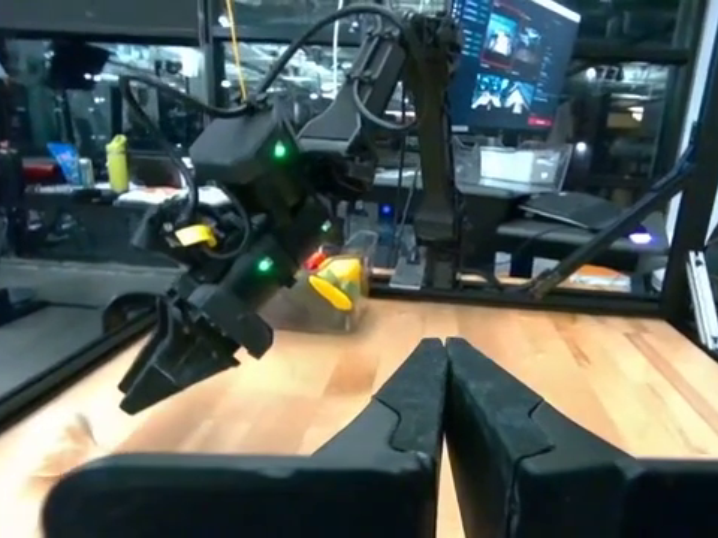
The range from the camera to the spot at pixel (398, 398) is seven centimetres.
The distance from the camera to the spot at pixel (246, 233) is thirty-seven centimetres.
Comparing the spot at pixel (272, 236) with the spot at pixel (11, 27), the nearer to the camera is the spot at pixel (272, 236).
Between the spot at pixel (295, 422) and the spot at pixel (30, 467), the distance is twenty centimetres.
